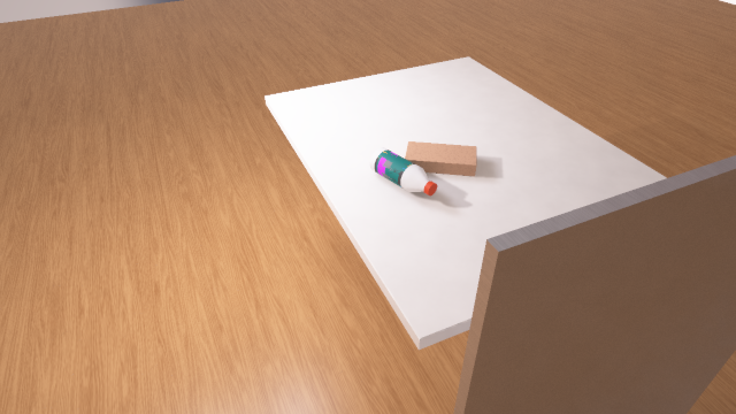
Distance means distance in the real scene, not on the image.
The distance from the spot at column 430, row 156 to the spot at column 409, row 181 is 5 inches.
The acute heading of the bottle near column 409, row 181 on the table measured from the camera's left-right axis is 47°.
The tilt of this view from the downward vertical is 52°.
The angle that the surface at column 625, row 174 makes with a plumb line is 90°.
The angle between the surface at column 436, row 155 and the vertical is 89°.
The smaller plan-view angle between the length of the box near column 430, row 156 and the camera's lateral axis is 10°.
